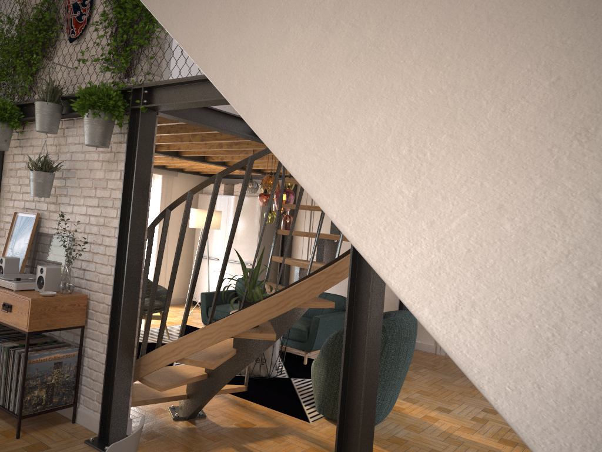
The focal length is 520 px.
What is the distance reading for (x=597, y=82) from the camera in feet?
1.27

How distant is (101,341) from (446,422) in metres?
2.99

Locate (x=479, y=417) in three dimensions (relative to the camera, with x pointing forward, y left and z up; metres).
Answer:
(4.78, -1.64, -1.96)

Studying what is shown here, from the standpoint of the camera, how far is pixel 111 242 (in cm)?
387

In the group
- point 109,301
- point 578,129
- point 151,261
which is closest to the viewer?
point 578,129

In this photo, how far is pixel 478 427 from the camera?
4522 mm

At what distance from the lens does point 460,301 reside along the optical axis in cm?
44

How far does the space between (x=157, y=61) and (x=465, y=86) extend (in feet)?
12.3

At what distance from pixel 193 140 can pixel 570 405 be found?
17.2 ft

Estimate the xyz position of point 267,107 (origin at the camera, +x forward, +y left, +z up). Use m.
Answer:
(0.58, 0.04, 0.11)

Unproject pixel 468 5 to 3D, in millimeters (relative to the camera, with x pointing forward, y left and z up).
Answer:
(451, -145, 171)

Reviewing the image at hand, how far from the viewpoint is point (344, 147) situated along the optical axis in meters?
0.51

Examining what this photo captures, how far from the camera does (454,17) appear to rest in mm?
458

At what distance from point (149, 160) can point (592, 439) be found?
3.61m

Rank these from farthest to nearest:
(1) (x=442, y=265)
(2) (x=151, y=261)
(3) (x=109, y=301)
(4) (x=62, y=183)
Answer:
(2) (x=151, y=261), (4) (x=62, y=183), (3) (x=109, y=301), (1) (x=442, y=265)

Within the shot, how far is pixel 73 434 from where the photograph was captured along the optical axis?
3.72 meters

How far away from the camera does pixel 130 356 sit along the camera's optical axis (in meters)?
3.65

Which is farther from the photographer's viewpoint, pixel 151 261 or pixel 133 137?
pixel 151 261

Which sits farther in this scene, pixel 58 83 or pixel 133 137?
pixel 58 83

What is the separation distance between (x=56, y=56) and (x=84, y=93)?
3.97 ft

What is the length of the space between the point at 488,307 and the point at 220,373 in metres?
3.82

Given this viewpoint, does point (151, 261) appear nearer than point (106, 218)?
No

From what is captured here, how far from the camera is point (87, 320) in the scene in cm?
398
